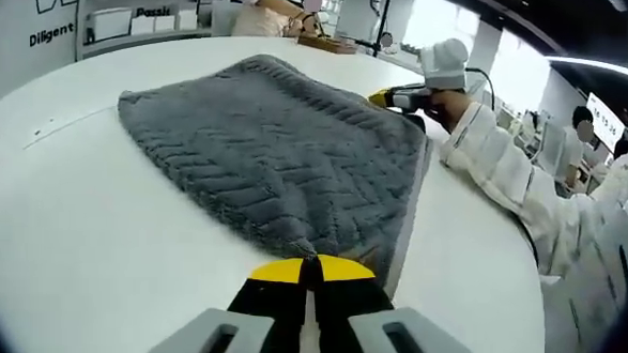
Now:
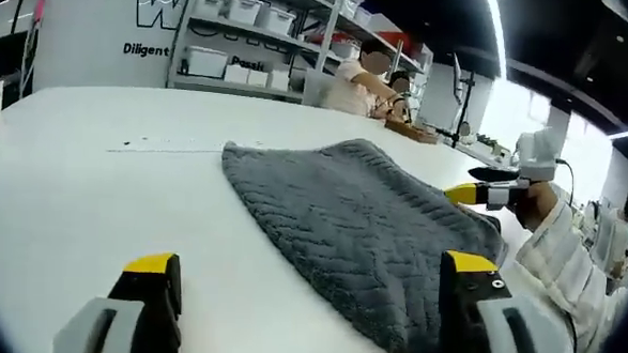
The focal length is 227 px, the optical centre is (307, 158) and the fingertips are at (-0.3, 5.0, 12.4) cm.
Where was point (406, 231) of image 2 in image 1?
[306, 135]
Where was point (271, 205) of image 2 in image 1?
[159, 139]
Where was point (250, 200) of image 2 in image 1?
[141, 140]
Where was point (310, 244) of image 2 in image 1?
[197, 167]
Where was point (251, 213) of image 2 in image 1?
[145, 153]
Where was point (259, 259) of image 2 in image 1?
[154, 198]
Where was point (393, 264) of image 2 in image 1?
[289, 171]
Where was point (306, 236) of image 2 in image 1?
[192, 160]
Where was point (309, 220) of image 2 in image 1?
[196, 144]
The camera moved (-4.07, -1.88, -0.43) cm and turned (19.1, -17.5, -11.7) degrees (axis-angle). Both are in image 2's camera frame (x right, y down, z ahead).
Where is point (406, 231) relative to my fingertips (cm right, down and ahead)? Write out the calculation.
Match in image 1: (306, 135)
Lens distortion: too large to triangulate
Depth by eye ≈ 22.0 cm
Right of the camera ≈ 10.6 cm
Down from the camera ≈ 8.0 cm
From the fingertips = (right, down, depth) - fingertips = (10.6, 8.0, 22.0) - (-0.3, 5.0, 12.4) = (10.9, 3.0, 9.6) cm
Between the fingers? no
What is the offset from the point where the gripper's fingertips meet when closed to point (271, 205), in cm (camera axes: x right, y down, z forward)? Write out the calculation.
Match in image 1: (159, 139)
Lens distortion: too large to triangulate
Depth by eye ≈ 20.8 cm
Right of the camera ≈ -3.4 cm
Down from the camera ≈ 4.5 cm
From the fingertips = (right, down, depth) - fingertips = (-3.4, 4.5, 20.8) - (-0.3, 5.0, 12.4) = (-3.1, -0.5, 8.4) cm
Between the fingers? no
